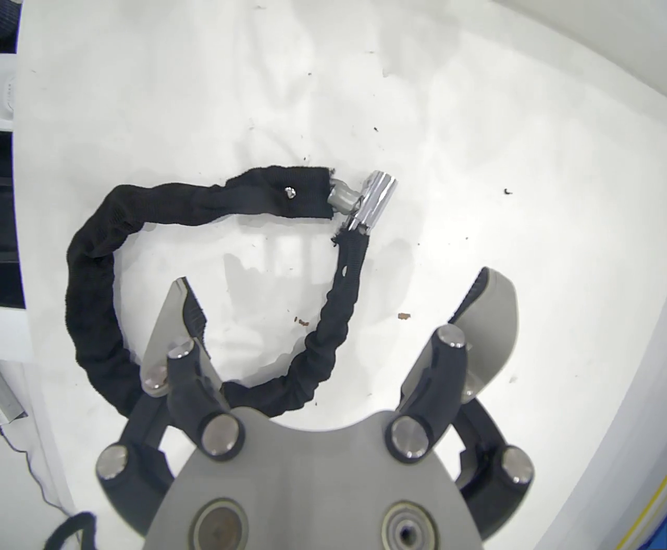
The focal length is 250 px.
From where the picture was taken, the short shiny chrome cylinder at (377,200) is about 160 millimetres away.
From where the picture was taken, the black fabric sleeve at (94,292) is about 151 millimetres away.
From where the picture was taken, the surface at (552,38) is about 156 millimetres away.
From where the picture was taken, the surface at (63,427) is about 195 millimetres away.
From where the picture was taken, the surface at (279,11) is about 142 millimetres away.
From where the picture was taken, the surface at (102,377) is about 161 millimetres away.
